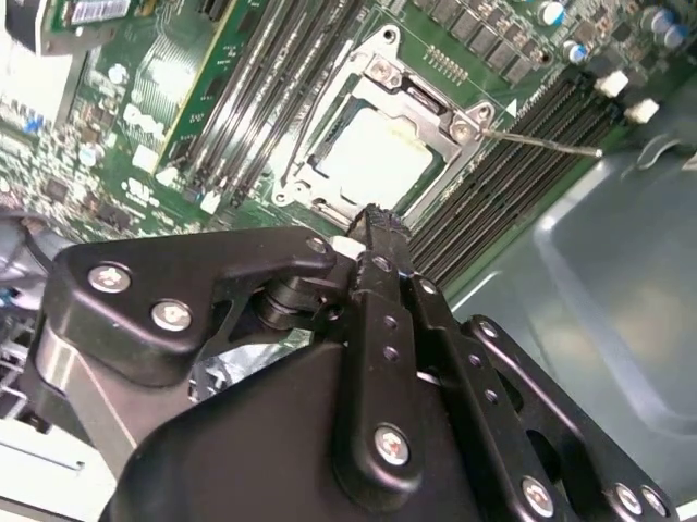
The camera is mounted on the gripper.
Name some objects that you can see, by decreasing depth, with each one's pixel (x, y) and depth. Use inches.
1. green motherboard: [196, 115]; 7.4 in
2. green RAM module: [234, 30]; 6.5 in

